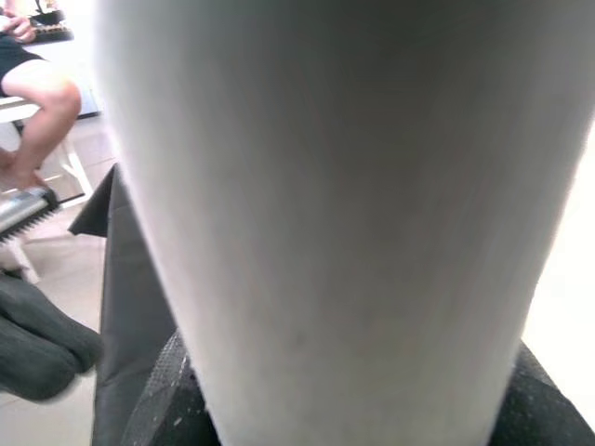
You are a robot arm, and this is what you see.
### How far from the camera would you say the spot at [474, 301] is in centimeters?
5.4 cm

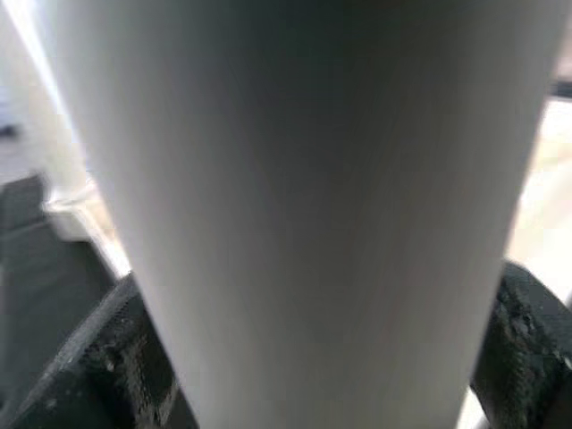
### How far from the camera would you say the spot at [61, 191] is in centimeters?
33.8 cm

